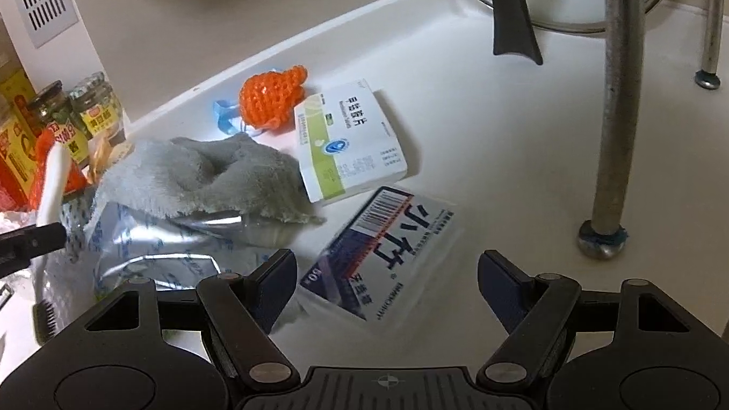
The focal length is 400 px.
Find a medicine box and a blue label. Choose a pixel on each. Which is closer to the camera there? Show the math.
Medicine box: at (348, 138), depth ≈ 28.9 cm
Blue label: at (389, 257), depth ≈ 18.9 cm
Comparison: 18.9 < 28.9
Answer: blue label
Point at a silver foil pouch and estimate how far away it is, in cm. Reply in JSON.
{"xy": [147, 246], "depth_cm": 18.7}
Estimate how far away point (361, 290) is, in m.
0.18
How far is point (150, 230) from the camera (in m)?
0.19
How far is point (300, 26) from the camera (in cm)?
42.9
